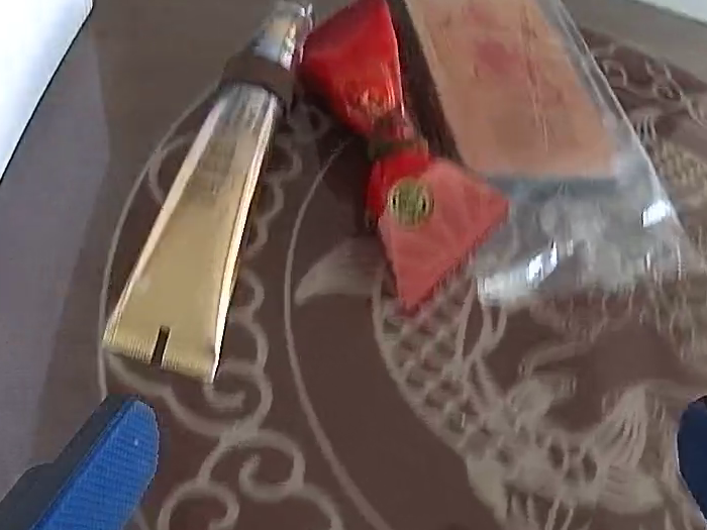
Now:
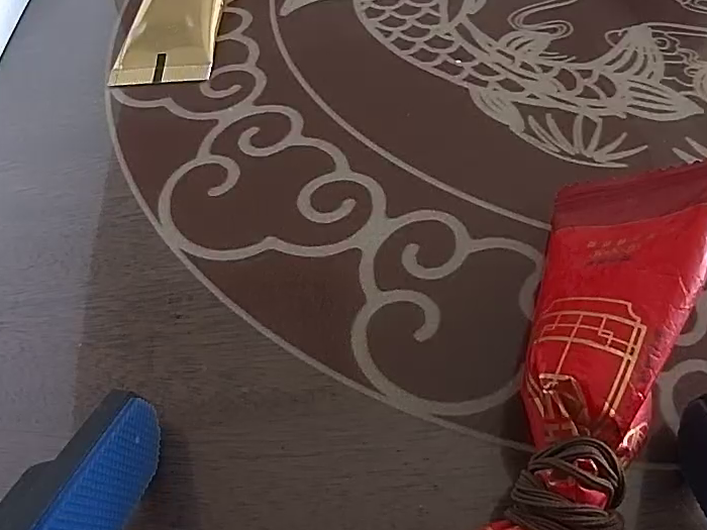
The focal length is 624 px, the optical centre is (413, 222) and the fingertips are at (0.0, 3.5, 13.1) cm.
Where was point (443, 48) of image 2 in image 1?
[452, 397]
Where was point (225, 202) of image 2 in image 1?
out of view
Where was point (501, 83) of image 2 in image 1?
[497, 453]
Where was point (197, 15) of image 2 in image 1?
[207, 289]
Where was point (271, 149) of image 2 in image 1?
[271, 493]
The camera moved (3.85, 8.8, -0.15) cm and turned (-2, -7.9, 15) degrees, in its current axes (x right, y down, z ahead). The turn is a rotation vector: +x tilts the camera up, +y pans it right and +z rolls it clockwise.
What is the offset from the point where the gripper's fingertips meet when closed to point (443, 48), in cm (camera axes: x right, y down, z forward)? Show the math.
Match in image 1: (452, 397)
Lens distortion: small
Corrected for the turn = (452, 397) rotated by (2, 7.9, -15) degrees = (580, 350)
Disparity in y = 350 - 48 = 302 px
Pixels from centre = 350 - 222 = 128 px
Depth = (focal length * move down - pixels from centre * move ahead) / disparity = (624 * 8.8 - 128 * (-0.15)) / 302 = (5491.2 - (-19.2)) / 302 = 5510.4 / 302 = 18.2 cm
Right of the camera = (x - centre x) * depth / focal length = (443 - 413) * 18.2 / 624 = 0.9 cm
Down from the camera = (y - centre y) * depth / focal length = (48 - 222) * 18.2 / 624 = -5.1 cm
Offset = (right, down, depth) - fingertips = (0.9, -5.1, 18.2) - (0.0, 3.5, 13.1) = (0.9, -8.6, 5.1) cm
Would closing now pinch that exact spot? no
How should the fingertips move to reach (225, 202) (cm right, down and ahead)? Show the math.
Match in image 1: out of view, so can't triangulate
Depth by eye ≈ 14.5 cm
Right of the camera = (x - centre x) * depth / focal length = (225 - 413) * 14.5 / 624 = -4.4 cm
Down from the camera = (y - centre y) * depth / focal length = (202 - 222) * 14.5 / 624 = -0.5 cm
Offset = (right, down, depth) - fingertips = (-4.4, -0.5, 14.5) - (0.0, 3.5, 13.1) = (-4.4, -4.0, 1.4) cm
Would closing now pinch that exact spot? no
